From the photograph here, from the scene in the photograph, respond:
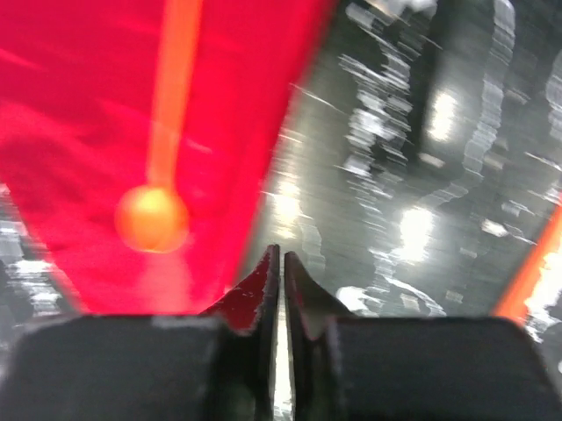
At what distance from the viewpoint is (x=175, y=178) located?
223 millimetres

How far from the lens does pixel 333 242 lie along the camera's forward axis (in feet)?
0.684

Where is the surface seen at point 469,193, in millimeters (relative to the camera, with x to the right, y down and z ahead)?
(93, -11, 173)

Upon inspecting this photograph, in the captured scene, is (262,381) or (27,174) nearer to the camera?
(262,381)

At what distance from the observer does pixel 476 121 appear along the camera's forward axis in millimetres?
159

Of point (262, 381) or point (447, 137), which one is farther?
point (447, 137)

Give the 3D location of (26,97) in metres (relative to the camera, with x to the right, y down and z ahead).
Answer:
(-0.179, -0.081, 0.236)

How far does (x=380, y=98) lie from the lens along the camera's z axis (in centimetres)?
16.8

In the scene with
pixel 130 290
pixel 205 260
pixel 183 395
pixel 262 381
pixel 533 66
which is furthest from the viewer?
pixel 130 290

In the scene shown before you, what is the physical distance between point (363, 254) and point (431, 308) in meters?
0.053

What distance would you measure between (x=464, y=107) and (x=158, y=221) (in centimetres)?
19.3

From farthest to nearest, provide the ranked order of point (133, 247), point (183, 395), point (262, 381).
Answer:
point (133, 247)
point (262, 381)
point (183, 395)

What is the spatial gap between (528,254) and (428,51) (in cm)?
11.4

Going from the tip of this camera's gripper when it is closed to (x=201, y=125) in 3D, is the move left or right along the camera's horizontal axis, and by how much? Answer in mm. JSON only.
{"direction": "left", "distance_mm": 47}

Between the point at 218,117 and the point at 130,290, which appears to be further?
the point at 130,290

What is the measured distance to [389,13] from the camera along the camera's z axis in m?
0.152

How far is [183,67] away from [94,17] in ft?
0.204

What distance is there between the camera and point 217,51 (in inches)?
7.10

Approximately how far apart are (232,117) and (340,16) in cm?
7.5

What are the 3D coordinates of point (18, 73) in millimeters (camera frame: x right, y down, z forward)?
(-179, -95, 229)

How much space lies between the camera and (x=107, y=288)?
0.970 ft

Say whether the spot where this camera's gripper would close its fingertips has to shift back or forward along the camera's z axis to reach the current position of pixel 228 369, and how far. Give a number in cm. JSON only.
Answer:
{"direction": "back", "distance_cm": 10.4}

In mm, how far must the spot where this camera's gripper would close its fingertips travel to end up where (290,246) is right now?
71

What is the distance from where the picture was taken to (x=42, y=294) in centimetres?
33.4

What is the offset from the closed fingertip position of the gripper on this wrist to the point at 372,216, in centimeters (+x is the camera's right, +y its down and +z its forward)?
(5.1, -1.8, 4.5)

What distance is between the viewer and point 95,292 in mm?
304

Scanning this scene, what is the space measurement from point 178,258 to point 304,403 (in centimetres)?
20.3
